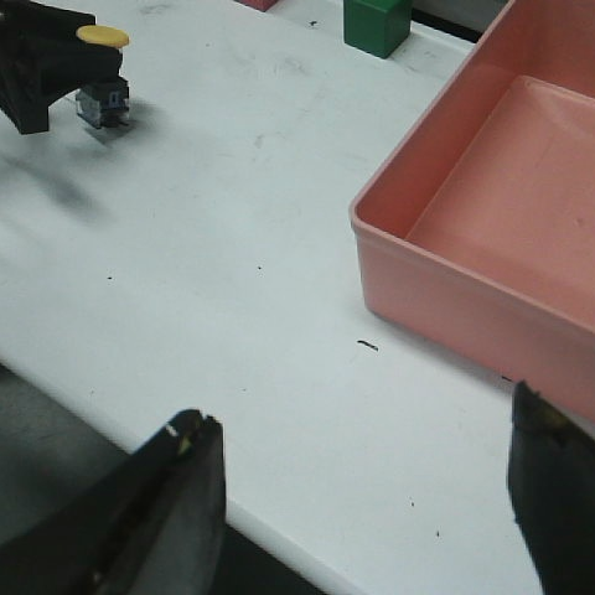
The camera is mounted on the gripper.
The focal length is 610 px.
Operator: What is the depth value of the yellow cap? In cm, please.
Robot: about 45.7 centimeters
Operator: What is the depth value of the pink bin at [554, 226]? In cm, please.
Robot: about 47.1 centimeters
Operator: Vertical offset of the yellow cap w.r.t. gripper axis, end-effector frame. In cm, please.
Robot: up: 8.4 centimeters
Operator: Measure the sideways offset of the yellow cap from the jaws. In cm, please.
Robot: left: 19.9 centimeters
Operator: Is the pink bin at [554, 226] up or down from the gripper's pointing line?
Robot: down
